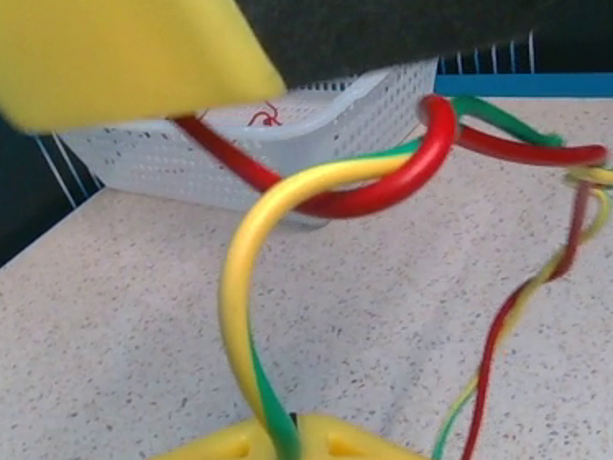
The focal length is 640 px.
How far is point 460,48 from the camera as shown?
0.073 m

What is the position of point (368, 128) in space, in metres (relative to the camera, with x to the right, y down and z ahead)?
(0.047, -0.076, 0.482)

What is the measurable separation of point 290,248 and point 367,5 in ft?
1.355

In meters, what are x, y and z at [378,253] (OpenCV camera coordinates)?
(0.050, 0.016, 0.447)

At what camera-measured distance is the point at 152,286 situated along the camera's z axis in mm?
485

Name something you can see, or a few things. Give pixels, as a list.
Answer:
- yellow-green wire (244, 293)

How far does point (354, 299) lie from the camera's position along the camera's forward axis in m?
0.415

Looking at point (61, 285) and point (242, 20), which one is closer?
point (242, 20)

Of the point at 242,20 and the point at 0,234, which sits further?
the point at 0,234

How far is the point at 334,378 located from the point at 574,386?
0.125 meters

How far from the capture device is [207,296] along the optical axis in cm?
45.7

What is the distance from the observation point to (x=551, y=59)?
615mm

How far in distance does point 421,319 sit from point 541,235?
0.103 m

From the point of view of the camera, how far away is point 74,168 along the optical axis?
65.2 centimetres

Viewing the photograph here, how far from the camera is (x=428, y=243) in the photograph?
0.443 m

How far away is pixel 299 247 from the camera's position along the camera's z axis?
479 mm

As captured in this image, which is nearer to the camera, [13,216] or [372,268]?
[372,268]

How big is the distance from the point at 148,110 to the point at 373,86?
0.375m
